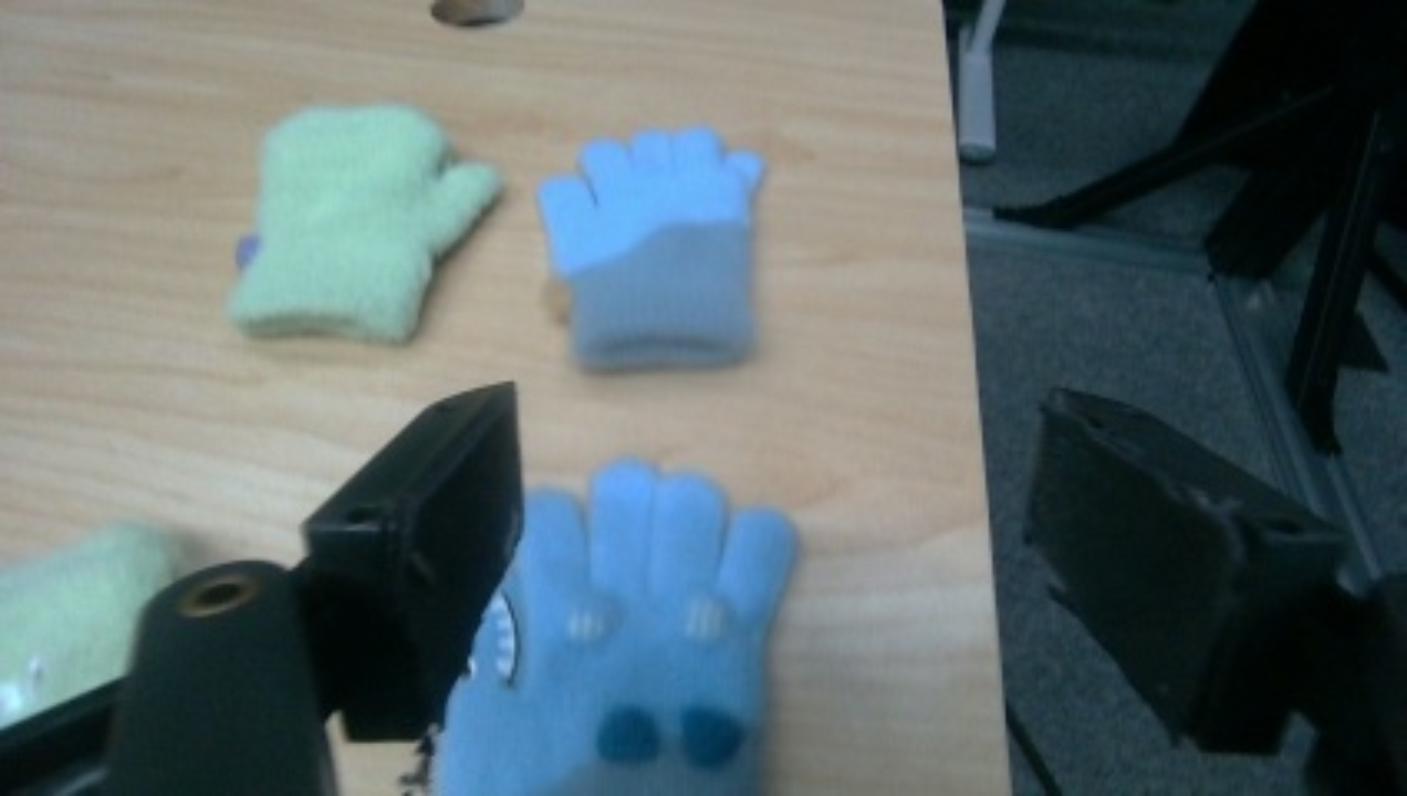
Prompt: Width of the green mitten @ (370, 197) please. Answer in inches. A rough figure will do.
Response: 3 in

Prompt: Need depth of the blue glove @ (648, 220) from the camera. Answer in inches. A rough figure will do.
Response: 10 in

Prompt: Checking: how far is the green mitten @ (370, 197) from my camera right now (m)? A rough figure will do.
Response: 0.25 m

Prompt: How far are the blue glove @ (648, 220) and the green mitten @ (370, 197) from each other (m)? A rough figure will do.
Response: 0.10 m

